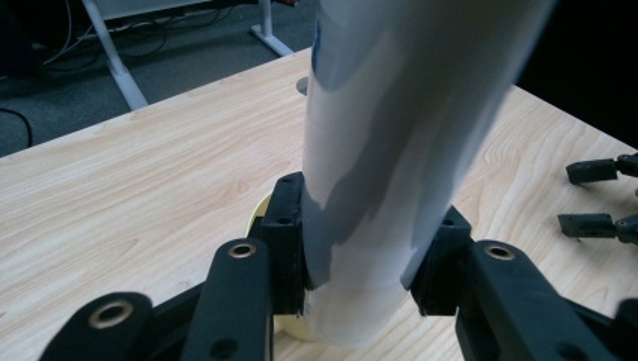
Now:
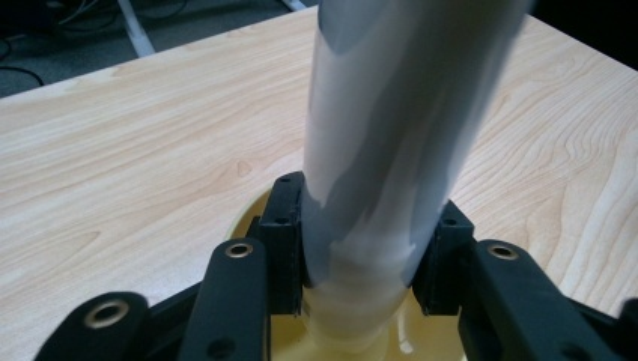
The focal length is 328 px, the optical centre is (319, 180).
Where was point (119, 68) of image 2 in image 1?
[135, 113]
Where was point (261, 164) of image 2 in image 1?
[256, 183]
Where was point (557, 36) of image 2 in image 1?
hidden
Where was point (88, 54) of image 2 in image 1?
[71, 93]
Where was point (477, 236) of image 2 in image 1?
hidden
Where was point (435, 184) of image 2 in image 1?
on the gripper
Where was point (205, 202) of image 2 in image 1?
[216, 213]
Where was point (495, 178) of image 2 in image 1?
hidden
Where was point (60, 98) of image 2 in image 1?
[91, 140]
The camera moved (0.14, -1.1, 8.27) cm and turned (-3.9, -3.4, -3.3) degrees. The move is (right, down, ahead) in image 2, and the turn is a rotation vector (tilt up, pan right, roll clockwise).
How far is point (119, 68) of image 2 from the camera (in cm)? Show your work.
In image 1: (135, 113)
Lens distortion: small
With the camera's turn undone = (135, 113) rotated by (3.9, 3.4, 3.3) degrees = (162, 82)
Shift in x = 162 - 119 = 43 px
Pixels from centre = 162 - 319 = -157 px
Depth = (focal length · move right - pixels from centre · move ahead) / shift = (328 · 0.14 - (-157) · 8.27) / 43 = (45.92 - (-1298.39)) / 43 = 1344.31 / 43 = 31.3 cm
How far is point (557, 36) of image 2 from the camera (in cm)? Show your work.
In image 1: hidden, so can't triangulate
Estimated depth ≈ 39.0 cm
